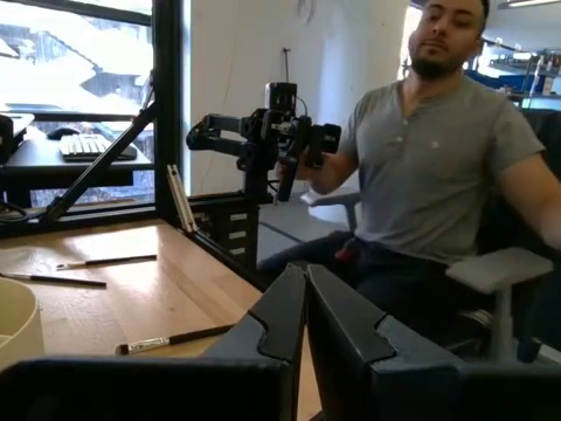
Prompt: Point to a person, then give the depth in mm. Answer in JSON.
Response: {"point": [436, 152], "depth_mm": 811}

